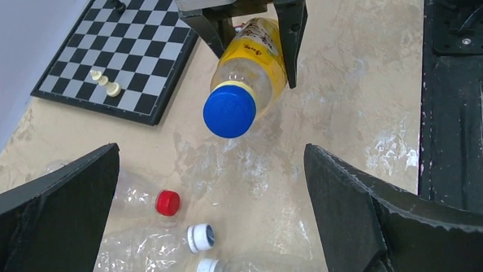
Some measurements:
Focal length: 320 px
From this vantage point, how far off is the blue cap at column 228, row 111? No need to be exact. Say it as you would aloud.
One hundred ninety millimetres
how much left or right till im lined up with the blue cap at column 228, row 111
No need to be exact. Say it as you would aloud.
Right nine millimetres
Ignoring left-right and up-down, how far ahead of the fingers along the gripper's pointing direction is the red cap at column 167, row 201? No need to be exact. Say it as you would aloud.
Ninety-three millimetres
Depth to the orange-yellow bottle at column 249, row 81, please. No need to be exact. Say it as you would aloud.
Two hundred thirteen millimetres
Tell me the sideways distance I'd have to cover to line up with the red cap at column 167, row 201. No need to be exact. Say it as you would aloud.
Left sixty-eight millimetres
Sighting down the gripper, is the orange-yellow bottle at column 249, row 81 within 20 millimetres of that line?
No
